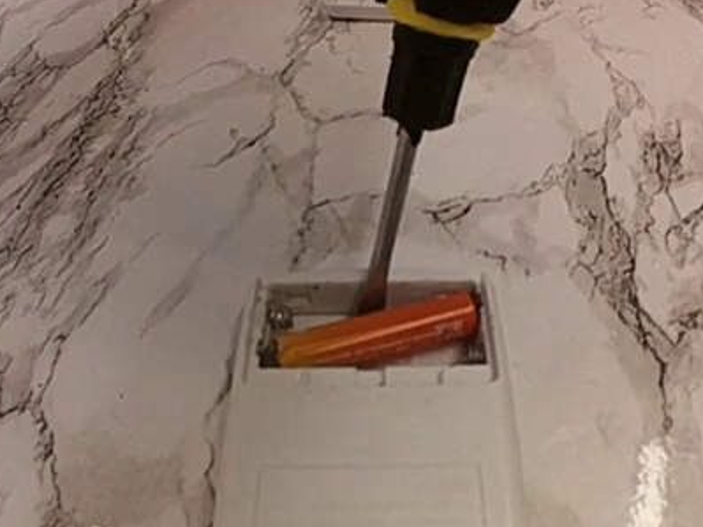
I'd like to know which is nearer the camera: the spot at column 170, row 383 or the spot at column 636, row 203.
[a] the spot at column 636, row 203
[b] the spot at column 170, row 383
b
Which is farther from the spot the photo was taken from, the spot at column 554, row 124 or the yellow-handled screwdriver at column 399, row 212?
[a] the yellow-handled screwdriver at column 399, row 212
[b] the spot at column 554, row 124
b
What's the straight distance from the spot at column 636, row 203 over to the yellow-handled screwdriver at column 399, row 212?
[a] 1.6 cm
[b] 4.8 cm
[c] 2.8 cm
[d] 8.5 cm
d
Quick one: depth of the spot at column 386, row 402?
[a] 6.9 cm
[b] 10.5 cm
b
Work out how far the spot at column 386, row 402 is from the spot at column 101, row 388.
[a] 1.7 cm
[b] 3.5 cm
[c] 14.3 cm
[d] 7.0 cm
d
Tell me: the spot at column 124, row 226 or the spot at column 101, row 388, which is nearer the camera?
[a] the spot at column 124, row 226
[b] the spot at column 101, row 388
b
